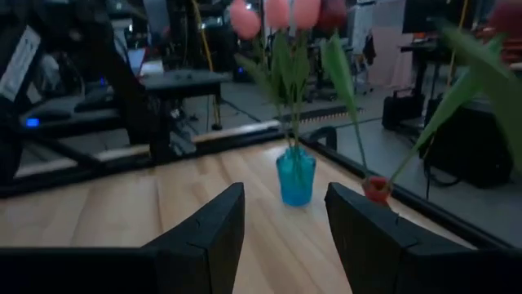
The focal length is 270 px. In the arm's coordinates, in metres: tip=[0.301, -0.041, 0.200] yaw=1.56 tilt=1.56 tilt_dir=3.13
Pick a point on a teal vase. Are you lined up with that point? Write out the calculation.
Teal vase: at (294, 177)
Going straight down, the gripper lands: below the picture
Error right in the picture ~ 0.032 m
Error up in the picture ~ 0.311 m
Picture right, in the arm's axes = (cos(yaw), sin(yaw)) = (cos(1.56), sin(1.56)) = (0.011, 1.000)
Picture up, in the arm's axes = (-sin(yaw), cos(yaw)) = (-1.000, 0.011)
Move = error right * picture right + error up * picture up = 0.032 * (0.011, 1.000) + 0.311 * (-1.000, 0.011) = (-0.311, 0.035) m
New position = tip + move = (0.301, -0.041) + (-0.311, 0.035) = (-0.010, -0.006) m
Distance to move = sqrt((-0.311)**2 + 0.035**2) = 0.313 m
Lined up (within 0.02 m)? 0.313 >= 0.02, so no
